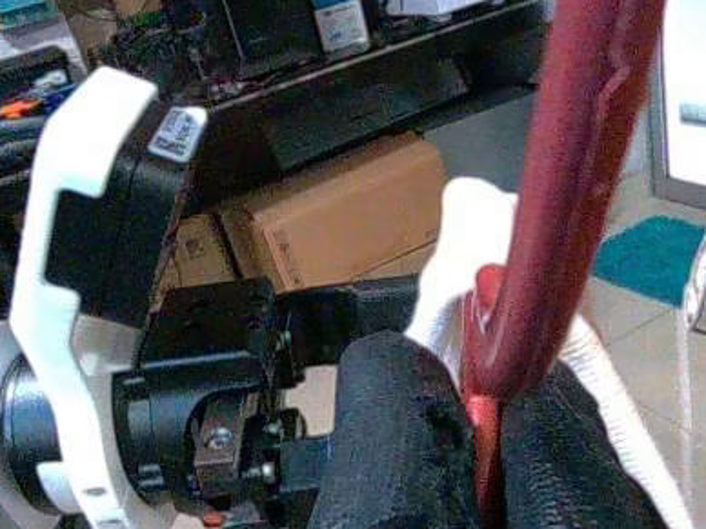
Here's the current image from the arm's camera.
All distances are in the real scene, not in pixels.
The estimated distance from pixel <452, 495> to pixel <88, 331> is 0.134 meters.
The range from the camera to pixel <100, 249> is 0.161 meters.
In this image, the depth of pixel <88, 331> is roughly 0.176 meters.
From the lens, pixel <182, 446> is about 0.182 meters away.
